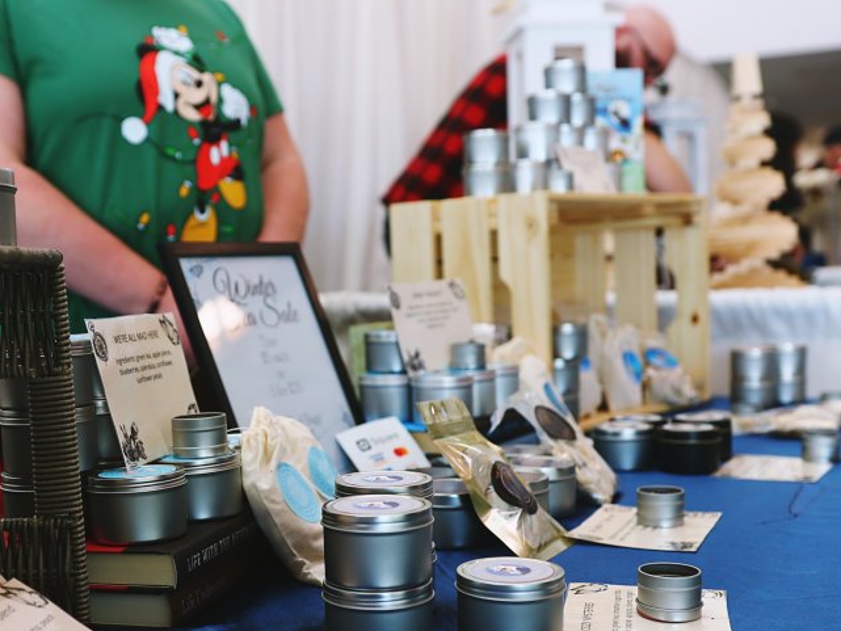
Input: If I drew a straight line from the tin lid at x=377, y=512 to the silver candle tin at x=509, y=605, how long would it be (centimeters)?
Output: Estimated: 12 cm.
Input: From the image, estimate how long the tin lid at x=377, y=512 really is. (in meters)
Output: I make the tin lid at x=377, y=512 about 0.07 m.
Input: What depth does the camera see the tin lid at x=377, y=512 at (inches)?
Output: 43 in, roughly.
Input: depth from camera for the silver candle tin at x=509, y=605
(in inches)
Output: Looks like 44 in.
